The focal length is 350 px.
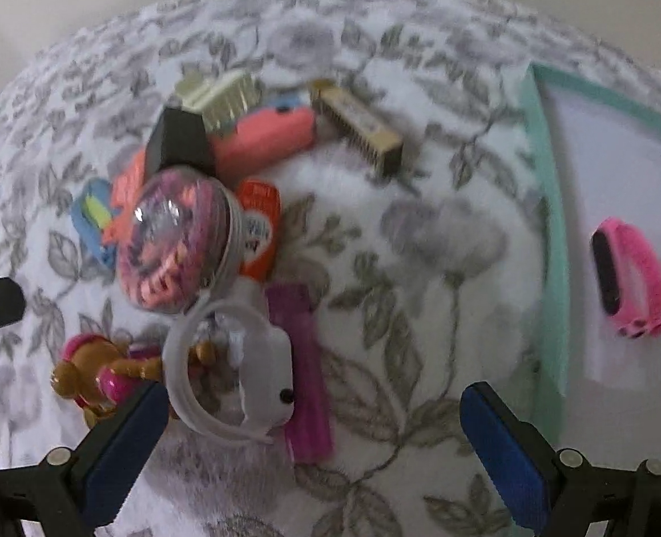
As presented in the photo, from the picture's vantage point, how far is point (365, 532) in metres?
0.117

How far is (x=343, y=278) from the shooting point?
16.6 cm

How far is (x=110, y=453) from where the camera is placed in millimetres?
64

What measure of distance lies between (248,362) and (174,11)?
484mm

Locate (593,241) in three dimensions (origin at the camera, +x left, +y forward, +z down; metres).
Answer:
(-0.139, 0.147, -0.015)

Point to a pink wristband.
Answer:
[631, 280]

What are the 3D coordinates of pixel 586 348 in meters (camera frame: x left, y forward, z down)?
(-0.126, 0.135, 0.038)

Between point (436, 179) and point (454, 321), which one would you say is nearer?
point (454, 321)

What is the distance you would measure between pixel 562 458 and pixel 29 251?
329 millimetres

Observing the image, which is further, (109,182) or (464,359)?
(109,182)

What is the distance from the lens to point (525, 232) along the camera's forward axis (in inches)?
6.56

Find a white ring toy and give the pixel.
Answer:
(229,374)

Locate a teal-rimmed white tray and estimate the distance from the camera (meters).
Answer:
(548, 197), 0.150 meters

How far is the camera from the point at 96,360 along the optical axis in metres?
0.128

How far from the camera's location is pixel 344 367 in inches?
5.87

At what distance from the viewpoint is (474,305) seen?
0.154 meters

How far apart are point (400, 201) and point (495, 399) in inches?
4.59

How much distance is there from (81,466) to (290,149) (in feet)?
0.604

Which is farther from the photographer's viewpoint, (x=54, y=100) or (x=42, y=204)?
(x=54, y=100)

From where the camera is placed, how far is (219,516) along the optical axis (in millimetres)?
124

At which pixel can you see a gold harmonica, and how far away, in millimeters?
(357, 129), 182 millimeters

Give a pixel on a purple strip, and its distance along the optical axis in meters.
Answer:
(303, 374), 0.141 meters
